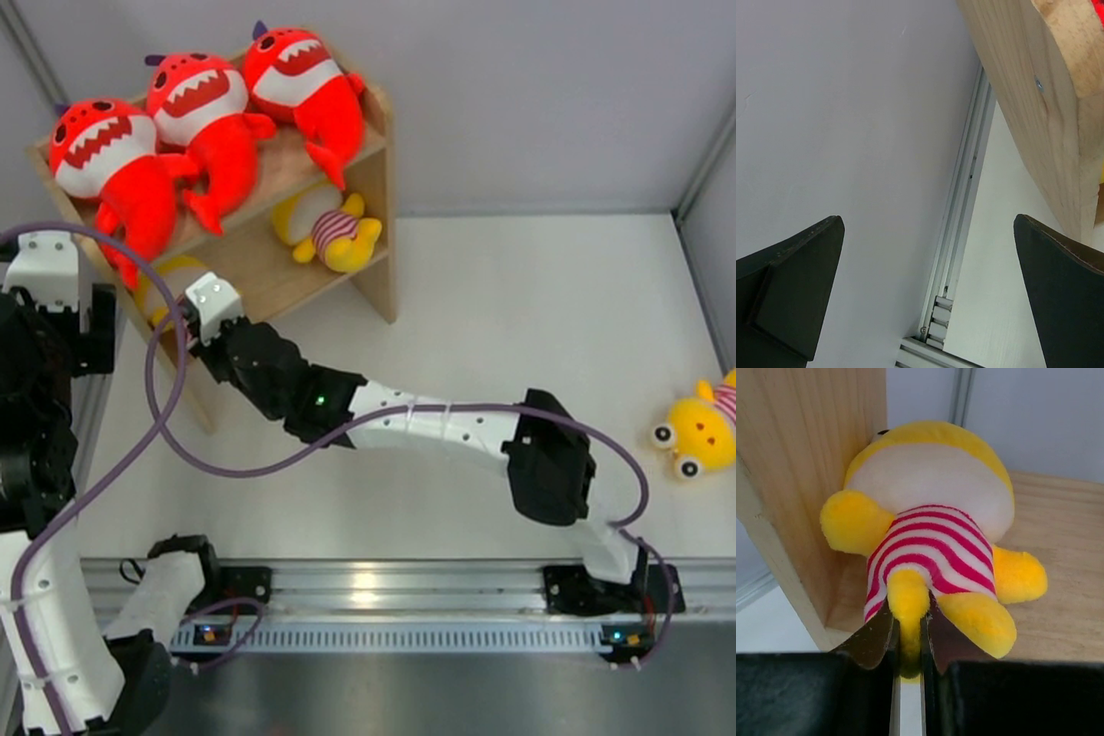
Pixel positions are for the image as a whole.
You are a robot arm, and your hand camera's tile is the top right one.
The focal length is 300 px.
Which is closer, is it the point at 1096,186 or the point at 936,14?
the point at 1096,186

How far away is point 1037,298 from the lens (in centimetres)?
11.7

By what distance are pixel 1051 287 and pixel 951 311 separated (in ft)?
1.587

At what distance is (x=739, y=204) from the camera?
292mm

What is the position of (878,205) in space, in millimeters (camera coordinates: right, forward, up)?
(-66, 472, -34)

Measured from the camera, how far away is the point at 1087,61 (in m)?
0.099

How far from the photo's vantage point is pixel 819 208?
1.229 feet

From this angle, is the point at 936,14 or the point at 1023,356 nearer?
the point at 1023,356

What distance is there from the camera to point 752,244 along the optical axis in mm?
306

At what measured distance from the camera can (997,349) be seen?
0.489 m

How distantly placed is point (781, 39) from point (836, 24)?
8.4cm

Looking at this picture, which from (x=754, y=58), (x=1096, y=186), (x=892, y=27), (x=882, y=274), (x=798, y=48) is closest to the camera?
(x=1096, y=186)

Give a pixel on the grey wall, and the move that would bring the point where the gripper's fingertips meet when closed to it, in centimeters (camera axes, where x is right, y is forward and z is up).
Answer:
[791, 115], offset (-14.5, 18.1, 9.5)

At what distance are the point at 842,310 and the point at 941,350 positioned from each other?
0.711 feet

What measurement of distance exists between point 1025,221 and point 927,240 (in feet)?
1.608

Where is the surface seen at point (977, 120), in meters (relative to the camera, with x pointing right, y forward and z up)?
(0.133, 0.685, 0.145)

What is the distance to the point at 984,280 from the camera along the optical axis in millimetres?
537

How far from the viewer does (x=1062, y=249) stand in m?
0.096
